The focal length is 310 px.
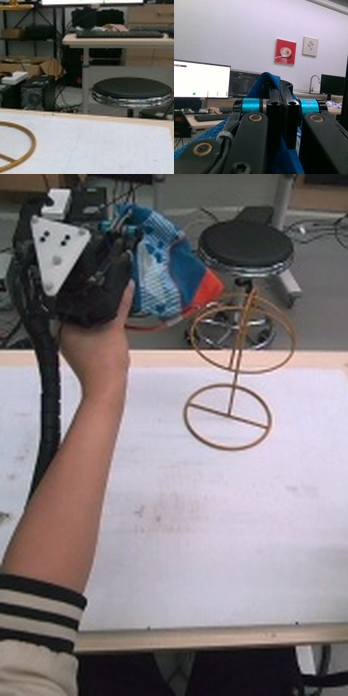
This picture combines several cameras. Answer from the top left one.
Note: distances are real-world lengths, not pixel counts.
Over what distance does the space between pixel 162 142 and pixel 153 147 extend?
22 mm

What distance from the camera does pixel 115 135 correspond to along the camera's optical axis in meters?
0.44

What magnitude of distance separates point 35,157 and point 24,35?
113.14 inches

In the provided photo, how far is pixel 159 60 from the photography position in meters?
2.54

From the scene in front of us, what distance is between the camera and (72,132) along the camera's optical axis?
44.9 cm

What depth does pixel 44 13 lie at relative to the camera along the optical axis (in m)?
3.30

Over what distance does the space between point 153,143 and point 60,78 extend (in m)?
2.52

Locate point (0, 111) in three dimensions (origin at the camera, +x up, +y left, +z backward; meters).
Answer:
(-0.043, 0.153, -0.530)

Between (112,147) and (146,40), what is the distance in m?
1.13

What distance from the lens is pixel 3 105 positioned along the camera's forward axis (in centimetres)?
168.0

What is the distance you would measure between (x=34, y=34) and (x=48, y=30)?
149 mm

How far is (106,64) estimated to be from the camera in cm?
281.4

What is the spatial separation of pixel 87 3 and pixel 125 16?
0.81 meters

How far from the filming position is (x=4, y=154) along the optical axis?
0.38 metres

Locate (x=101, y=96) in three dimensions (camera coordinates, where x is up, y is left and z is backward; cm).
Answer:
(-3.9, -5.1, -119.8)

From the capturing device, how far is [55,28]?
10.059ft

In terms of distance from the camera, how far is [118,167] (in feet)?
1.17

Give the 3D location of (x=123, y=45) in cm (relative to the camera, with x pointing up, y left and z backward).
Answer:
(18.8, -16.4, -145.8)
